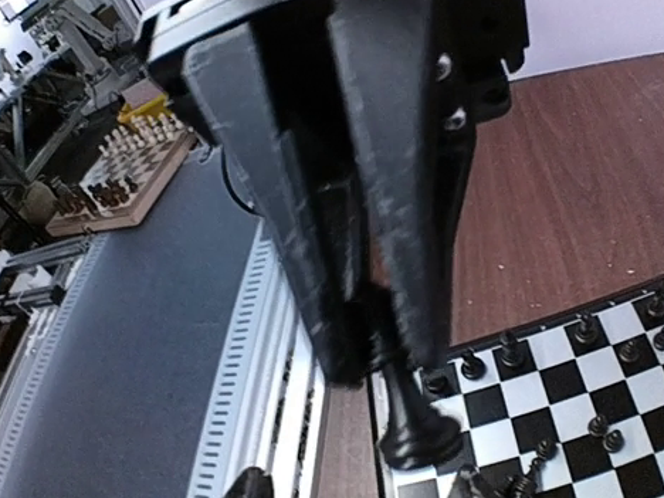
Q: What's the camera's distance to the surface at (x=78, y=361) in millimeters? Roughly is fine. Digits only.
A: 598
Q: What's the distance to the surface at (x=660, y=226) from the camera position in millimeters? Roughly is fine. Digits only.
A: 391
Q: In three-dimensional space, how far apart are the surface at (x=623, y=77) and the surface at (x=260, y=48) in millimeters? Roughly is fine. Digits only.
A: 641
Q: I'd like the distance from the camera to the surface at (x=56, y=163). In millimeters, please. Roughly is fine. Digits only.
A: 3330
Q: Please report the distance between the lens and the surface at (x=260, y=48). In millimeters, please. Roughly is fine. Digits only.
A: 94
Q: Would you say the surface at (x=525, y=258) lies more than 300 mm from where the camera is?
A: yes
Q: I'd like the distance from the camera to the surface at (x=623, y=77). In millimeters, please. Roughly is fine. Digits only.
A: 546
